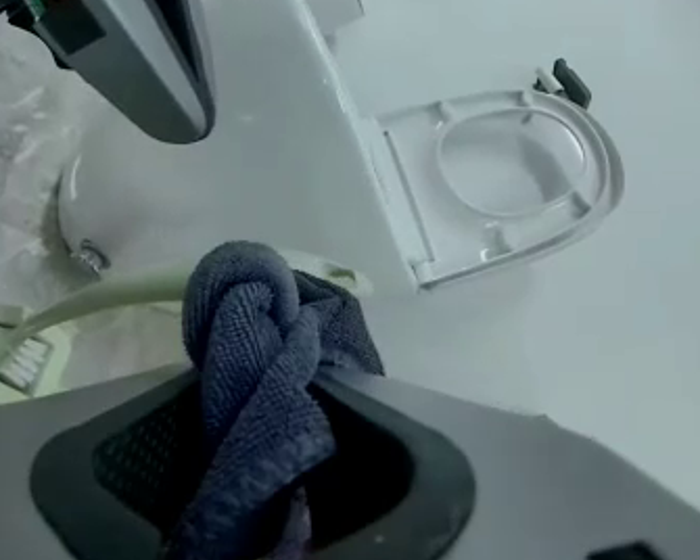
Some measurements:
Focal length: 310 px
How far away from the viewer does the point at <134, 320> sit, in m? 0.45
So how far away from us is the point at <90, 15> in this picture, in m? 0.05
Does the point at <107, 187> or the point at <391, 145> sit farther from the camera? point at <391, 145>
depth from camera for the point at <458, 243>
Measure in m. 0.59
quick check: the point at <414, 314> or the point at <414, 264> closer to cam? point at <414, 264>
